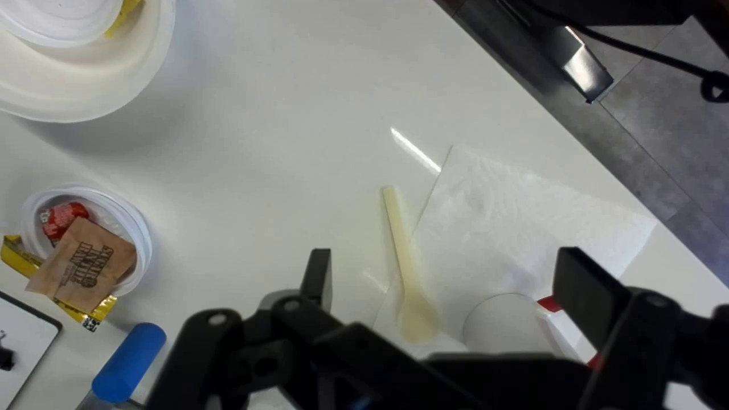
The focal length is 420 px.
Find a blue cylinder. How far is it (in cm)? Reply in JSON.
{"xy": [117, 379], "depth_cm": 31.4}
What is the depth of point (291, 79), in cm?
28.5
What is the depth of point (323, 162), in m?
0.31
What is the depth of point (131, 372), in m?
0.32
